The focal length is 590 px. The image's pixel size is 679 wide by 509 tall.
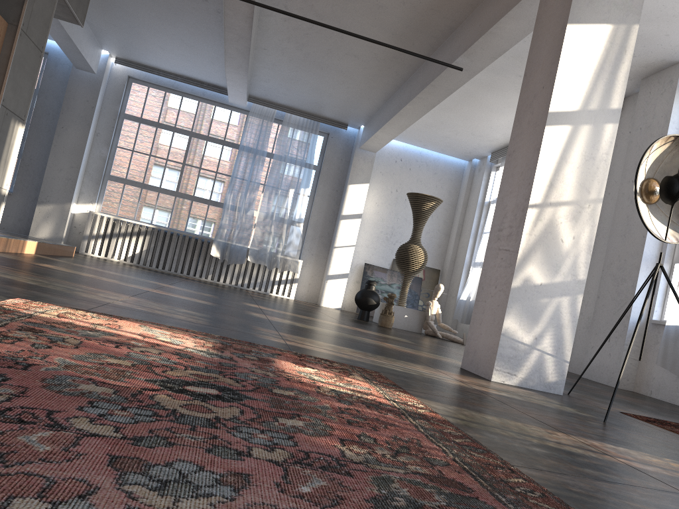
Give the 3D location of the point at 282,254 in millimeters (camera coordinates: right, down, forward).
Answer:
(-1676, -270, 12045)

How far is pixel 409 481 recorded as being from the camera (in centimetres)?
131

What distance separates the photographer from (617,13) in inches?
175

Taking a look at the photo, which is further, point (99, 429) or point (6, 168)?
point (6, 168)

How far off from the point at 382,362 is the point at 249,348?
121 cm

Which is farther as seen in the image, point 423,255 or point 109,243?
point 109,243

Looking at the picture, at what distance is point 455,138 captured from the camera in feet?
39.6

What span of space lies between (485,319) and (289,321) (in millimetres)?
2025

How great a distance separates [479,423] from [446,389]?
0.84 m

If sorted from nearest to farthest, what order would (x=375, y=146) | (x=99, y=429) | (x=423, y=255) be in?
1. (x=99, y=429)
2. (x=423, y=255)
3. (x=375, y=146)

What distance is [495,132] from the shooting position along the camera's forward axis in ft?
36.5

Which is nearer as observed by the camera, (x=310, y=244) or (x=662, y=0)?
(x=662, y=0)

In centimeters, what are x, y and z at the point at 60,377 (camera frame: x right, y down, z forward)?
(-78, 28, 152)

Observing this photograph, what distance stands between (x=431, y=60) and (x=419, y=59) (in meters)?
1.64

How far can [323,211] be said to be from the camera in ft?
42.5

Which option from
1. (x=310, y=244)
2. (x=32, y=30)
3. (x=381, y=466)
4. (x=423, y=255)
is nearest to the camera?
(x=381, y=466)

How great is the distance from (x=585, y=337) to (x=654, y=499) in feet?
21.8

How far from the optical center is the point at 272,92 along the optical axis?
11721mm

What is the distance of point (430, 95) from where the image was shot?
859 cm

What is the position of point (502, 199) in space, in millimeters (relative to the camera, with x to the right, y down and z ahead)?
(1116, -550, 4737)

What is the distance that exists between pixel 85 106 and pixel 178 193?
7.81ft

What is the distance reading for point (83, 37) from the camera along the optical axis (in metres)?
10.2

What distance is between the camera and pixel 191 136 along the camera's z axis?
1229 centimetres
